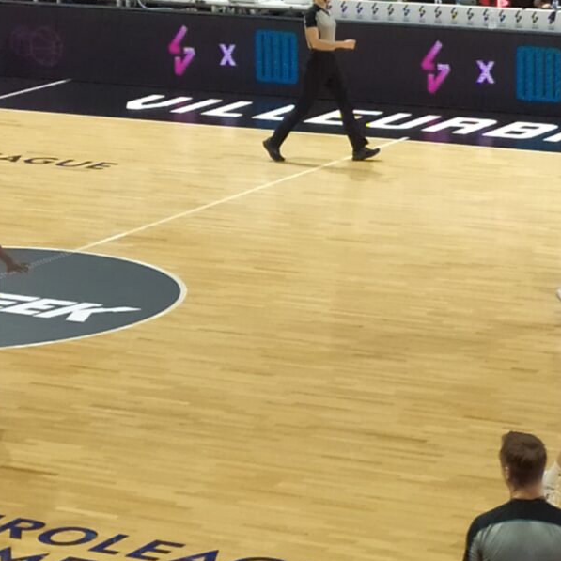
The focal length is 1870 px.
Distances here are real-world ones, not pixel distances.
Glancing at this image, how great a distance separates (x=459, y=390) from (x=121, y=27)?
12154mm

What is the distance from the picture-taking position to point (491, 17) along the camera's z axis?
20253 millimetres

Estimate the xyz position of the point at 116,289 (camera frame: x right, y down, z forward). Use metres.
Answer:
(-1.15, 0.07, 13.15)

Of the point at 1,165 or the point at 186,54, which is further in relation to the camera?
the point at 186,54

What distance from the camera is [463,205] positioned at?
16.1m

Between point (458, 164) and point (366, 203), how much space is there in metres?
2.06

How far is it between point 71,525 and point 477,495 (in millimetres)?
1998

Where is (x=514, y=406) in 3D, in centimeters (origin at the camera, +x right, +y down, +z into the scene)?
(133, 72, 1063)

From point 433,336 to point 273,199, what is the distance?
441 cm

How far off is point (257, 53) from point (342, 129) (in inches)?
88.6

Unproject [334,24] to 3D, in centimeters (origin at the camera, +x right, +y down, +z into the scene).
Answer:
(49, -235, 1721)

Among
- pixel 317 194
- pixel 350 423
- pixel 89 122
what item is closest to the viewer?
pixel 350 423

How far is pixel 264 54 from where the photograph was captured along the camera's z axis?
2143cm

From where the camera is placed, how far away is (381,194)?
1646 cm

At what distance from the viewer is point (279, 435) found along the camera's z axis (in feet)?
33.0

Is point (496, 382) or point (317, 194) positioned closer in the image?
point (496, 382)

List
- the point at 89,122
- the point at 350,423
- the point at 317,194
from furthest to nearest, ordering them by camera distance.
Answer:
the point at 89,122 > the point at 317,194 > the point at 350,423

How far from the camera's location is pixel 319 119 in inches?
803

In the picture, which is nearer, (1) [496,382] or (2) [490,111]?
(1) [496,382]

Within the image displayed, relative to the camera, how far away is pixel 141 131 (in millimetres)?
19556

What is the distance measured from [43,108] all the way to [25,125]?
3.52ft

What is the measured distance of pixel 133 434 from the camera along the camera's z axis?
33.1 ft

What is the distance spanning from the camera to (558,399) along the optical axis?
1076cm
